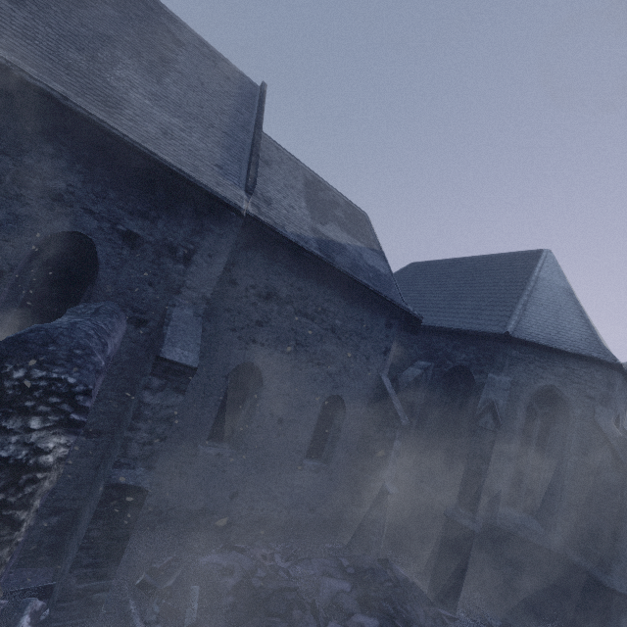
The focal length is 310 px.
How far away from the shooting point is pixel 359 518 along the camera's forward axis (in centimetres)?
873

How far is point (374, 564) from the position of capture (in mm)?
7516

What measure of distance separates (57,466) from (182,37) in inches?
462

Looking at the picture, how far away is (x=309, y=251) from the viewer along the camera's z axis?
7.62m

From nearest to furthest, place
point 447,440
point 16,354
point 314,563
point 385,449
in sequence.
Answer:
point 16,354 → point 314,563 → point 385,449 → point 447,440

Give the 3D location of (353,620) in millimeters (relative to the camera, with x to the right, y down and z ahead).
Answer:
(736, 5694, 5812)

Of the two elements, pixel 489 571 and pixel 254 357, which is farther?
pixel 489 571

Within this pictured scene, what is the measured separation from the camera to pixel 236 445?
25.0 ft

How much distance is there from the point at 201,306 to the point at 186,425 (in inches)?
103

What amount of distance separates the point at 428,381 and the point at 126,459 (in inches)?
374

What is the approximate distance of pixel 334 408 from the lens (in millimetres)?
9227

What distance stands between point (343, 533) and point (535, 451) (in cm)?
604

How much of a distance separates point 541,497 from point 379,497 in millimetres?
4523

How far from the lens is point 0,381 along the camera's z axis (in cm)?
241

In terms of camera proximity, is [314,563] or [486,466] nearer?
[314,563]

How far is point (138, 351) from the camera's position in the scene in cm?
588

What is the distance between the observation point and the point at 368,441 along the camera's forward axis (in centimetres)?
929

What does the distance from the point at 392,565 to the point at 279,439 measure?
4.20 meters

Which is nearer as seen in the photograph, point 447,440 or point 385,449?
point 385,449

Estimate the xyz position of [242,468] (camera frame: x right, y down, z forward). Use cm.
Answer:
(-170, 372, 751)

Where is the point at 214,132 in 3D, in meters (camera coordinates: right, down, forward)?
(-2.40, -4.36, 7.55)

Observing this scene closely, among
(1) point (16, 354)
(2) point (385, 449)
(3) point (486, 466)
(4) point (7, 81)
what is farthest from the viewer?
(2) point (385, 449)

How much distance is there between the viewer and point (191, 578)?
5500 mm
